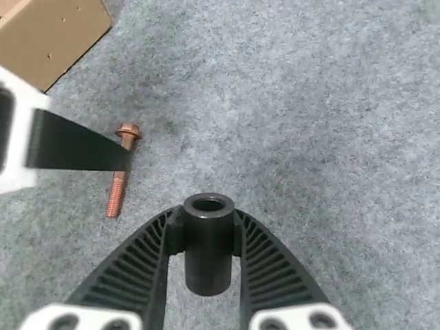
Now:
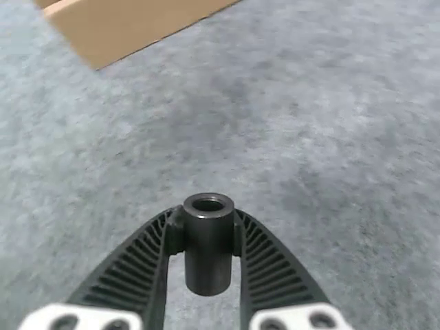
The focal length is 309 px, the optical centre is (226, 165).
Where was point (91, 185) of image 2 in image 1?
[1, 278]
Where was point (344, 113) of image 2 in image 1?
[214, 114]
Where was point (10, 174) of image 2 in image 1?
out of view
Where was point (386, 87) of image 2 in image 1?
[240, 79]
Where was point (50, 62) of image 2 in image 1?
out of view
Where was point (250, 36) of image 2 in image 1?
[109, 76]
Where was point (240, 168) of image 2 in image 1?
[141, 200]
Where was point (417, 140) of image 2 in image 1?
[280, 113]
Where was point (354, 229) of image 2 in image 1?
[257, 212]
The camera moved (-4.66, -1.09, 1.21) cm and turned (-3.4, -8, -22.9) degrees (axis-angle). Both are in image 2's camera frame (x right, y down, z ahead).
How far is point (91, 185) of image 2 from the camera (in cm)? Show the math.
Same point in image 1: (1, 278)
Lens distortion: small
Corrected for the turn = (1, 278) rotated by (3.4, 8, 22.9) degrees = (43, 171)
Parallax in x = 43 - 91 = -48 px
Pixels from centre = 43 - 226 = -183 px
Depth = (focal length * move right - pixels from centre * move ahead) / parallax = (309 * (-4.66) - (-183) * 1.21) / (-48) = (-1439.94 - (-221.43)) / (-48) = -1218.51 / (-48) = 25.4 cm
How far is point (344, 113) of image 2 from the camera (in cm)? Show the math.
Same point in image 1: (214, 114)
Lens distortion: small
Corrected for the turn = (214, 114) rotated by (3.4, 8, 22.9) degrees = (281, 103)
Parallax in x = 281 - 344 = -63 px
Pixels from centre = 281 - 226 = 55 px
Depth = (focal length * move right - pixels from centre * move ahead) / parallax = (309 * (-4.66) - 55 * 1.21) / (-63) = (-1439.94 - 66.55) / (-63) = -1506.49 / (-63) = 23.9 cm
